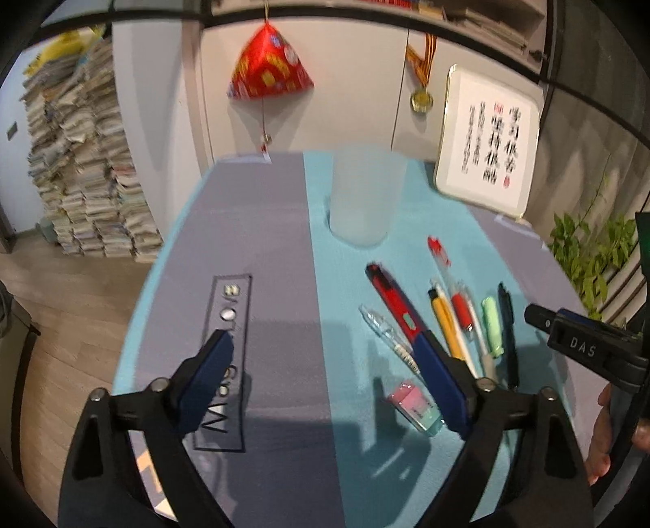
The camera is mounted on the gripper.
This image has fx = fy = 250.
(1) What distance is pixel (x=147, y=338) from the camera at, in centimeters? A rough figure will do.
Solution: 18 cm.
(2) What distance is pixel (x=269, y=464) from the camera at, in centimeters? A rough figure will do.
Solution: 12 cm.
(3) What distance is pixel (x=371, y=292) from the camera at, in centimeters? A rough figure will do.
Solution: 23 cm.
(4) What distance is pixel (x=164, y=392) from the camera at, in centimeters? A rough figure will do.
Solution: 6 cm.
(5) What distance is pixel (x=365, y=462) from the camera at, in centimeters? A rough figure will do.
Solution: 13 cm.
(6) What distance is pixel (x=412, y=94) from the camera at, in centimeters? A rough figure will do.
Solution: 52 cm.
